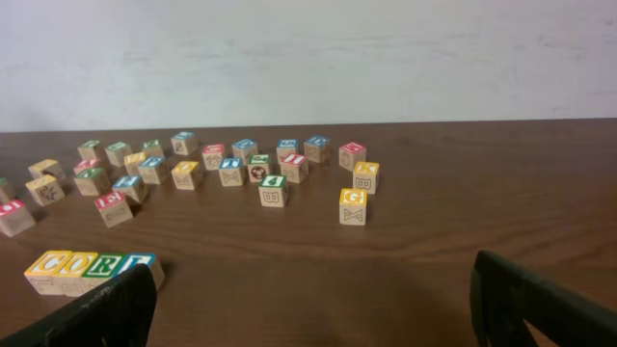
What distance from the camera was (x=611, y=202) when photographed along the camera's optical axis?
0.365 m

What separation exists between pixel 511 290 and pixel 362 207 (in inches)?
10.73

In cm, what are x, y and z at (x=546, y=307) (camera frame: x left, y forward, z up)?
(-5.0, 6.5, -2.8)

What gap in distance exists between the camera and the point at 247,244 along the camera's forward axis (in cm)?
34.7

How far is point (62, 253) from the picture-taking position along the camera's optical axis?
31.0 cm

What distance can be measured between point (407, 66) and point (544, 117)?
282 millimetres

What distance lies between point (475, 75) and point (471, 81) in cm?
1.1

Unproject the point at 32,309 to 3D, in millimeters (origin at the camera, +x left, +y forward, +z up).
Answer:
(256, 291, -129)

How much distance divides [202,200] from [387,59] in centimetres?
39.5

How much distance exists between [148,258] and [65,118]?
571mm

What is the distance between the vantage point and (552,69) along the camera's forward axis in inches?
21.36

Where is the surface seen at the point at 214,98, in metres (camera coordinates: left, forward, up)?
(0.181, 0.621, 0.146)

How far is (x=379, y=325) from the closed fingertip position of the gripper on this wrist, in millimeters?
194

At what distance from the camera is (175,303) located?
0.287m

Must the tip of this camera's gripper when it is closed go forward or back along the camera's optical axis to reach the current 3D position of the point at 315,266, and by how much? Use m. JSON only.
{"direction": "forward", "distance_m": 0.218}

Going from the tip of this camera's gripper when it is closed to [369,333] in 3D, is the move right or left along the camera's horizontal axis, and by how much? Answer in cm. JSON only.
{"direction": "right", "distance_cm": 5.2}

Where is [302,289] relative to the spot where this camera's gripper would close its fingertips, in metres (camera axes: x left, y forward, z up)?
(0.003, 0.196, -0.074)

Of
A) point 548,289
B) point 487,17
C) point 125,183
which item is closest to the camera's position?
point 548,289

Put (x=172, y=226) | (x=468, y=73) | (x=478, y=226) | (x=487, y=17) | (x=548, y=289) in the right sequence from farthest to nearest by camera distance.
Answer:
(x=468, y=73), (x=487, y=17), (x=172, y=226), (x=478, y=226), (x=548, y=289)

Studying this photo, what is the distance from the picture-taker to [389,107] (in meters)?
0.600

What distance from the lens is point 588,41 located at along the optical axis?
51.8 cm

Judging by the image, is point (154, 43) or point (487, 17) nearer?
point (487, 17)

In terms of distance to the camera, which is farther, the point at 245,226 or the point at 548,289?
the point at 245,226

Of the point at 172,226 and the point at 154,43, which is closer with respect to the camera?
the point at 172,226

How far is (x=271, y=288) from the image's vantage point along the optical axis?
294mm

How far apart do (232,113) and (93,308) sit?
1.941 feet

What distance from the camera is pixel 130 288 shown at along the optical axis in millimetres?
82
